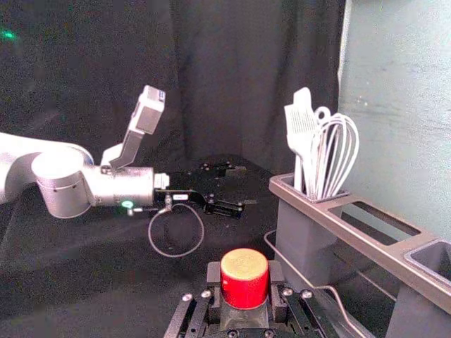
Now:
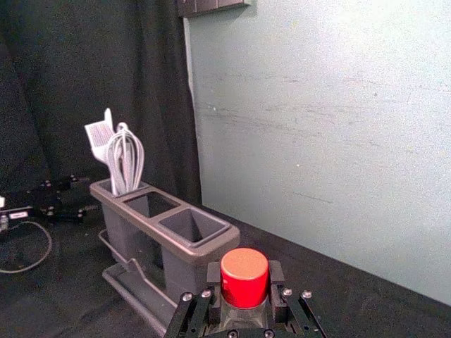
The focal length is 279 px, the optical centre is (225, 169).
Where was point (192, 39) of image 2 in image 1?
[351, 21]
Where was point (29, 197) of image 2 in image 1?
[190, 179]
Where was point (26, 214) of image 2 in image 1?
[187, 197]
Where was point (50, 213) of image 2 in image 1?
[211, 201]
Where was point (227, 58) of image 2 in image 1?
[399, 42]
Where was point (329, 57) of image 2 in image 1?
out of view
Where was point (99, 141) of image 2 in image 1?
[297, 126]
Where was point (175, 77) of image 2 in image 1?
[325, 64]
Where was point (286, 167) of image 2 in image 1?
out of view
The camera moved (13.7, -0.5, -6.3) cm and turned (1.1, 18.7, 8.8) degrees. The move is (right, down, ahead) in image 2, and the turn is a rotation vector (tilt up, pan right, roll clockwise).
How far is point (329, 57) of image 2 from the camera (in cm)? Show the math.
In image 1: out of view, so can't triangulate
Depth by eye: about 66.7 cm
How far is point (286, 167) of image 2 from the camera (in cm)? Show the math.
In image 1: out of view, so can't triangulate
Depth by eye: about 83.4 cm
